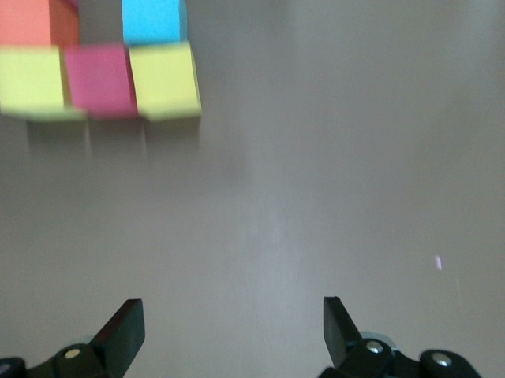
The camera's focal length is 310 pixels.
- how far is it the light blue block seen at x=151, y=21 to the yellow block seen at x=163, y=70
I need it in millimeters.
- The straight-line distance between the light blue block seen at x=151, y=21 and the yellow block seen at x=163, y=70 is 49mm.
- Depth estimate for the yellow block seen at x=163, y=70, please. I need it in millimeters.
- The distance from the camera to the yellow block seen at x=163, y=70 is 315mm.
- Compared to 30mm, is the yellow block seen at x=163, y=70 wider?
- yes
